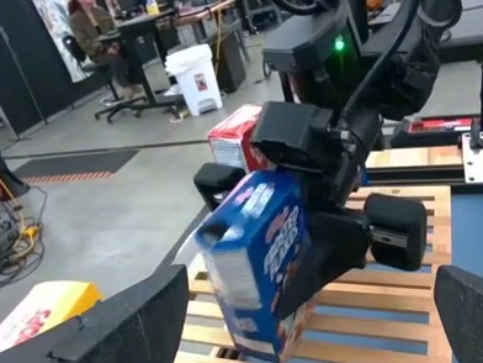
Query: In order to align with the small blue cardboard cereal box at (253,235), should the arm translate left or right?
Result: Left
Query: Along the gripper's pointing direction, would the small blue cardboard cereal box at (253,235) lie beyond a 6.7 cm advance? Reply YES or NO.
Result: YES
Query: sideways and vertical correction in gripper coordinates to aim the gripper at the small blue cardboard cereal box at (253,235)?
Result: Left by 2.4 cm, down by 3.6 cm
